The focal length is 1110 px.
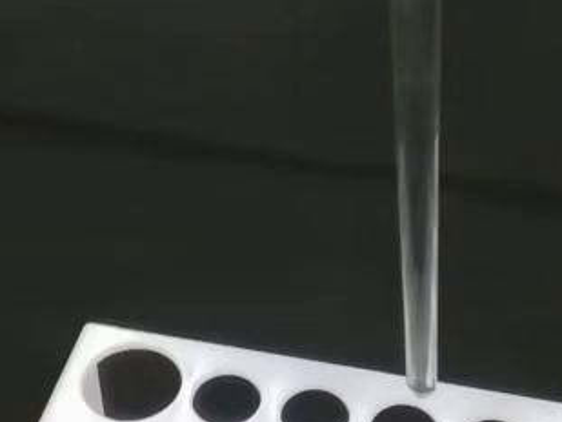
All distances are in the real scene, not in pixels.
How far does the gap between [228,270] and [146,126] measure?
113mm

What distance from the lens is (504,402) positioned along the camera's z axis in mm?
356

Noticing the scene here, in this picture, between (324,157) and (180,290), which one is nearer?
(180,290)

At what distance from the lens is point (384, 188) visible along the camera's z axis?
1.848 ft

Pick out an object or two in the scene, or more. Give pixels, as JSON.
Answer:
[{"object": "rod", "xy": [415, 155]}]

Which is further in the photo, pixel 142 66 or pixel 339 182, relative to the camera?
pixel 142 66

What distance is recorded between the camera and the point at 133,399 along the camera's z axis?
46.7 cm

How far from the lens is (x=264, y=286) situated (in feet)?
1.681

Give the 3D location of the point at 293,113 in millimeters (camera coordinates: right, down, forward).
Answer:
(7, -53, 605)

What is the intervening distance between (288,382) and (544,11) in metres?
0.402

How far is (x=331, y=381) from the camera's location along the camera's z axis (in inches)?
14.59

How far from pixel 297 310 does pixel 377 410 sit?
14.4 centimetres

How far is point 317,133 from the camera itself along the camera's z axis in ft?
1.950

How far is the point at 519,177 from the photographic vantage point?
1.884ft

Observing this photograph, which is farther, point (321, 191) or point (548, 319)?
point (321, 191)

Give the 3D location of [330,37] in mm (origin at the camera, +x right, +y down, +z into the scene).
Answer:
(29, -103, 659)

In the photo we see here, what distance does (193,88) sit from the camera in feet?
2.033

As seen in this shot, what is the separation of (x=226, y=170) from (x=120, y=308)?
10.4cm
